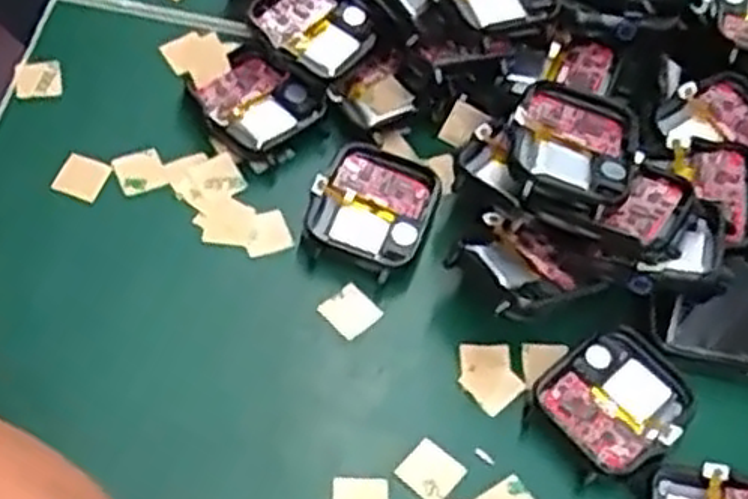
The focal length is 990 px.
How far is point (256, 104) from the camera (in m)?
0.336
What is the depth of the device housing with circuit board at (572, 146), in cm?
30.0
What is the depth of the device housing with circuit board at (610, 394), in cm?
29.1
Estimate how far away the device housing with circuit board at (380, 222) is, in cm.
32.2
